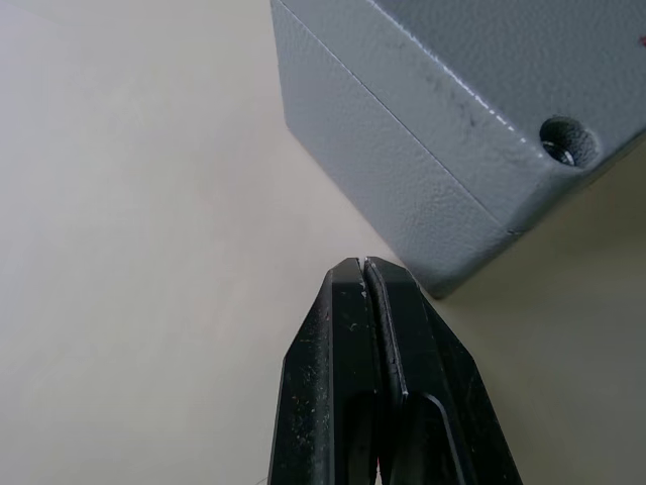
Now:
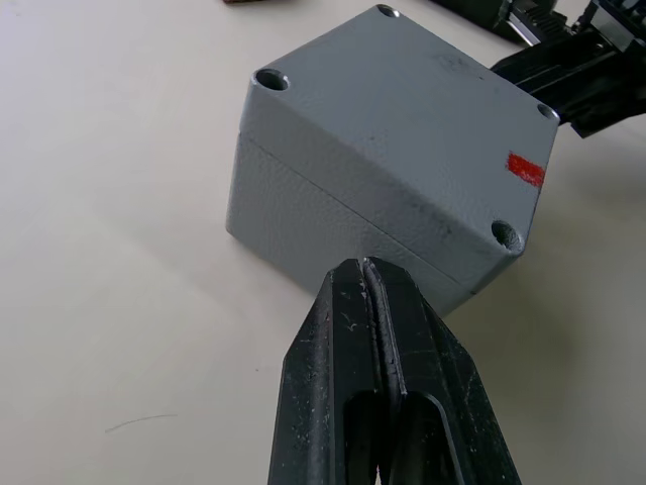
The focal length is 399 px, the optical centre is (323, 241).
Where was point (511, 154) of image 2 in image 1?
moved
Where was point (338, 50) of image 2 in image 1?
out of view
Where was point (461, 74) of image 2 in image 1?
out of view
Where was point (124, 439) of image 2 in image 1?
out of view
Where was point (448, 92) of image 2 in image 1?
out of view
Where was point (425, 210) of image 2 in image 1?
moved
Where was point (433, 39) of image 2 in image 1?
out of view
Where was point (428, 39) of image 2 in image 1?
out of view
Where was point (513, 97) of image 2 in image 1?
out of view
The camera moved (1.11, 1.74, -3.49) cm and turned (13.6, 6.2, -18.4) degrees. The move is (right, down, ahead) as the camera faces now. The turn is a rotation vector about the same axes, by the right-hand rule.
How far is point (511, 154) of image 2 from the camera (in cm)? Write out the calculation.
Same point in image 1: it moved, so can't triangulate
Depth by eye ≈ 10.2 cm
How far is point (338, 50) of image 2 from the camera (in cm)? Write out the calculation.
Same point in image 1: out of view, so can't triangulate
Depth by eye ≈ 10.6 cm
